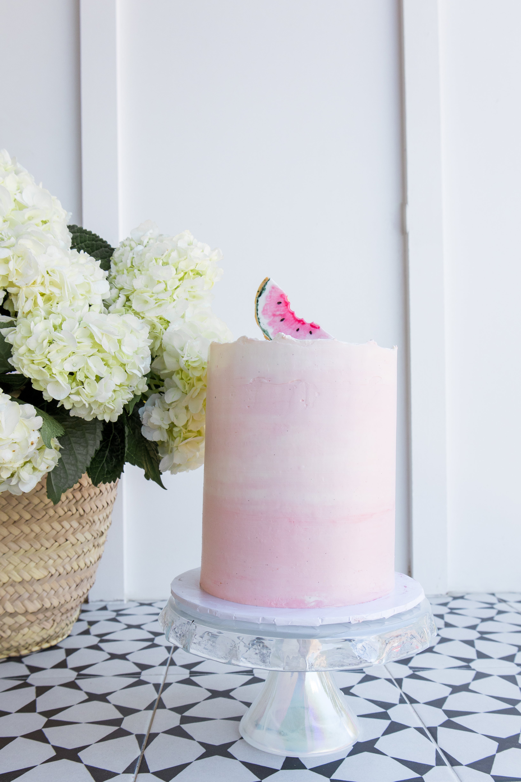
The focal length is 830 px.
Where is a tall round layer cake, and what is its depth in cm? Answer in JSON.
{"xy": [299, 472], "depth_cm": 67.0}
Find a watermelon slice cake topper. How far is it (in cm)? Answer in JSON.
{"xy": [282, 315], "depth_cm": 77.1}
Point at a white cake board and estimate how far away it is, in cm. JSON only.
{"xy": [295, 617], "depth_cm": 63.6}
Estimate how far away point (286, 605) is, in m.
0.666
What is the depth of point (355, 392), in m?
0.683
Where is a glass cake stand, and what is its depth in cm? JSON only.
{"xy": [300, 657], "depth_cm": 61.6}
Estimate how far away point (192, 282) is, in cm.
81.2
